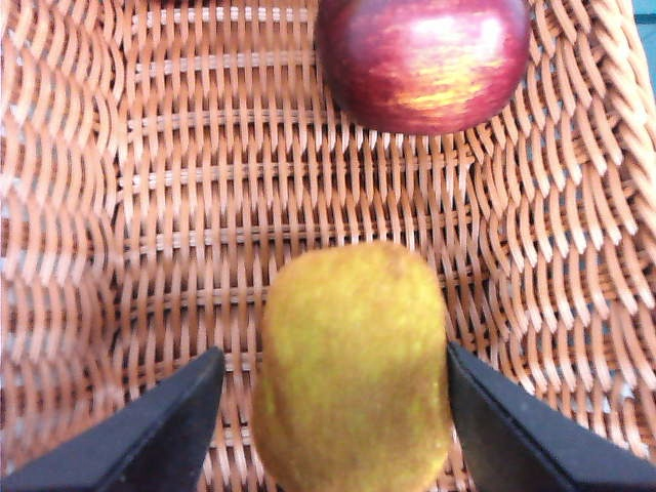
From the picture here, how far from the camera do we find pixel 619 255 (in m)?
0.13

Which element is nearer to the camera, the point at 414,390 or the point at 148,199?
the point at 414,390

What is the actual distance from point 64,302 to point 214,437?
0.202ft

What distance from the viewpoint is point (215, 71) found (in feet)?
0.57

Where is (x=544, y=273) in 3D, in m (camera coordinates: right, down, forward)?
(0.067, 0.009, 0.151)

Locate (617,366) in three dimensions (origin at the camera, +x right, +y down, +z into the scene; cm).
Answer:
(7.9, 3.4, 13.2)

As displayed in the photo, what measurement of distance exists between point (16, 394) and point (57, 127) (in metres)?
0.08

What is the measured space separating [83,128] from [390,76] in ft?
0.32

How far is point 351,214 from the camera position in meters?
0.17

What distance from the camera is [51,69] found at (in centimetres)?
13.9

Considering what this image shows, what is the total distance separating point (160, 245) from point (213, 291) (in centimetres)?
2.4

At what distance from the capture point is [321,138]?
174 millimetres

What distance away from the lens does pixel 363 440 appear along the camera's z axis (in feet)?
0.36

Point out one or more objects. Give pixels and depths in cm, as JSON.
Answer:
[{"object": "red-and-yellow streaked apple", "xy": [425, 56], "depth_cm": 13.0}, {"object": "golden fruit", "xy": [354, 369], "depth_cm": 10.9}]

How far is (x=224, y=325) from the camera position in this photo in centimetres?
15.7

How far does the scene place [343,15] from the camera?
0.14m

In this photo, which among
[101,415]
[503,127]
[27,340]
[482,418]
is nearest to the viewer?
[482,418]

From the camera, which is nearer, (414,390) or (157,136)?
(414,390)
